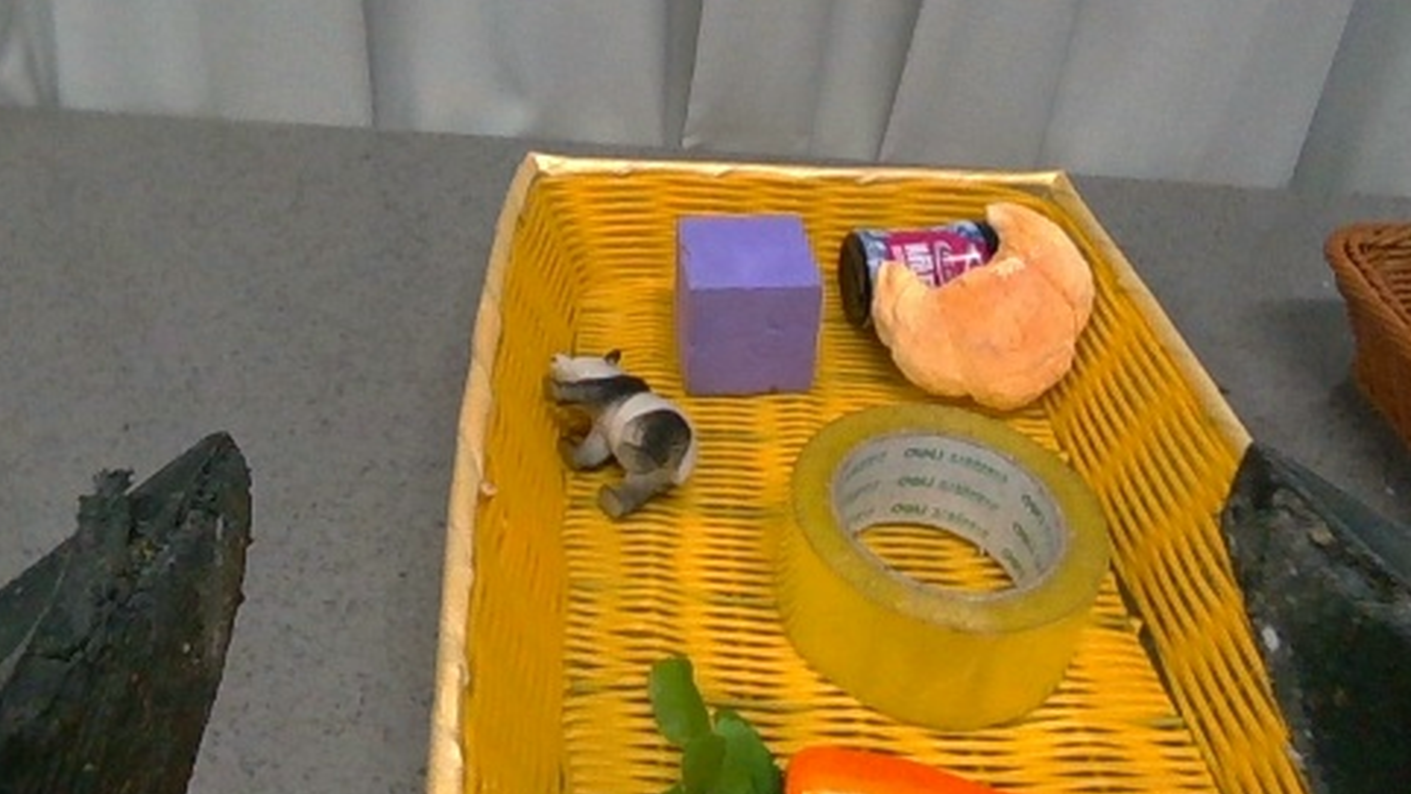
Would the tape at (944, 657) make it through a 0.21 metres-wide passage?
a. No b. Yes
b
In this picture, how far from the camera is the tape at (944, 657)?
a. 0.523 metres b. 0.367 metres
b
